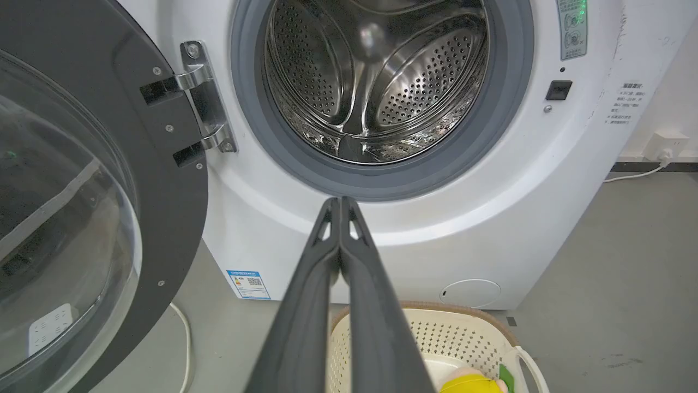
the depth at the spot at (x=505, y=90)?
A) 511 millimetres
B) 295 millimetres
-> B
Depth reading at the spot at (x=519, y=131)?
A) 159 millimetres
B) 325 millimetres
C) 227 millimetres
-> B
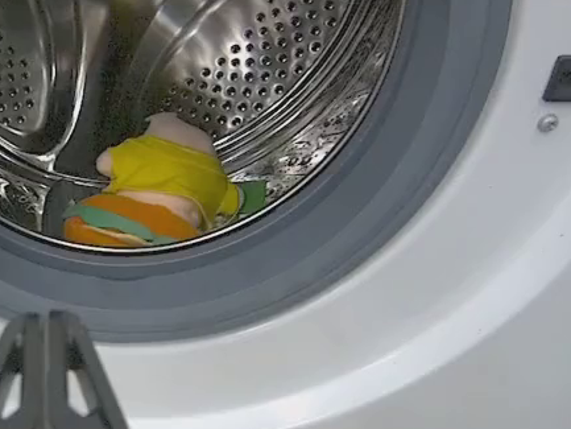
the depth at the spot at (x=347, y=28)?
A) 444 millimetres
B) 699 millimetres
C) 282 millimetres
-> B
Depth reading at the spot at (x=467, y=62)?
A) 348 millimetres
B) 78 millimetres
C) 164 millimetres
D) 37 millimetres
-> A
